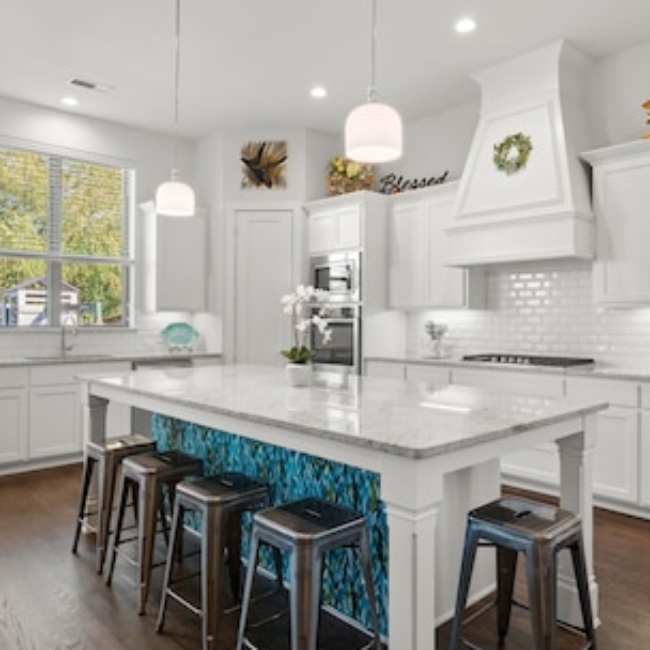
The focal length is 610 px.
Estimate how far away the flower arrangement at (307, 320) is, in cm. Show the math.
Edge pixels: (305, 285), (303, 364)
Actual size ≈ 39.3 cm
Size in the image = √((305 - 303)² + (364 - 285)²) = 79 px
Depth = focal length · actual size / size in the image = 610 · 39.3 / 79 = 303.5 cm
